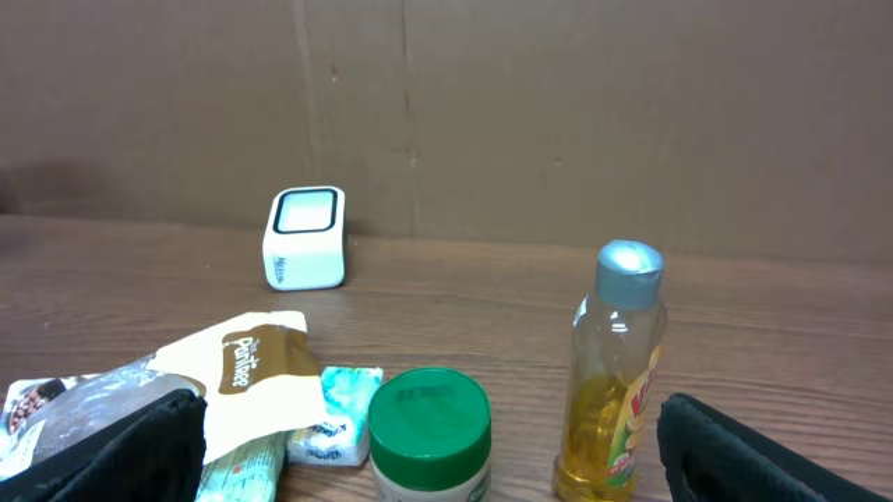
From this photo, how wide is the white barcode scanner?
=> 9.0 centimeters
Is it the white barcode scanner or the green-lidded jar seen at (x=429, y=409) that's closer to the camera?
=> the green-lidded jar
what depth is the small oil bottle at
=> 22.1 centimeters
